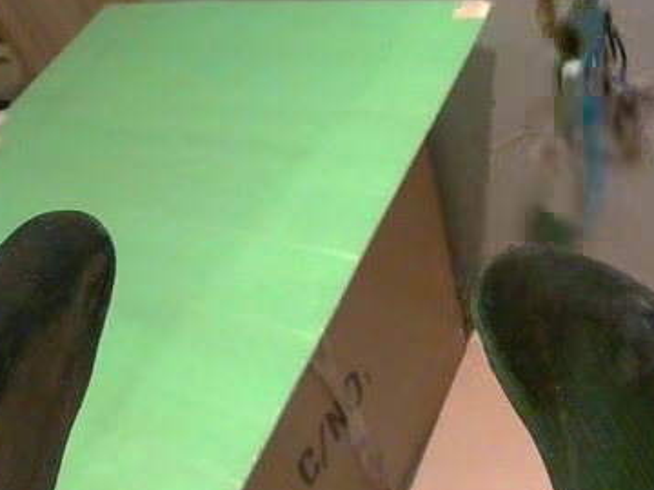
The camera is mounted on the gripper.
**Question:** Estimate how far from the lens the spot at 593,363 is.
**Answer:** Estimated at 8.1cm.

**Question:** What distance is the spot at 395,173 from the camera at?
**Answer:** About 54.4cm.

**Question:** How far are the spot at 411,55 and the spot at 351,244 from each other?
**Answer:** Somewhere around 21.4cm.

